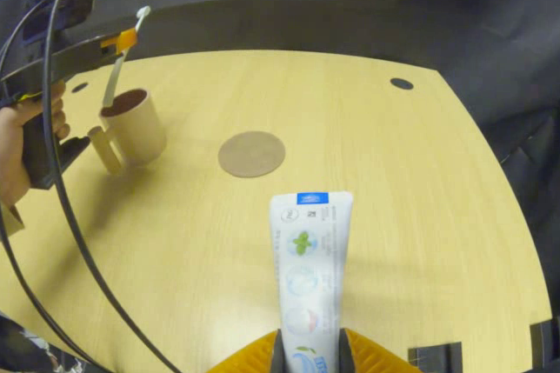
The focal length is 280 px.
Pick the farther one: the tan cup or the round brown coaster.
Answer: the round brown coaster
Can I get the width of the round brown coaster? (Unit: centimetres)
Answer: 9.4 centimeters
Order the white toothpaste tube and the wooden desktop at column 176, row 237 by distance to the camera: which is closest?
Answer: the white toothpaste tube
